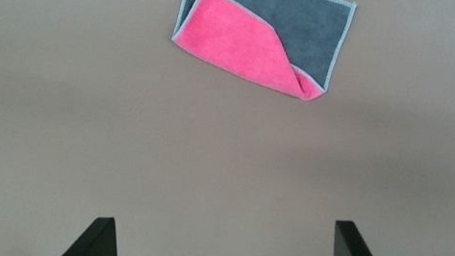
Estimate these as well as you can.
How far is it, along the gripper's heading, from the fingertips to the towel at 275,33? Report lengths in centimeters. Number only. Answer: 39.6
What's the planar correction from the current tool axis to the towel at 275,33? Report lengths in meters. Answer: 0.047 right, 0.101 up
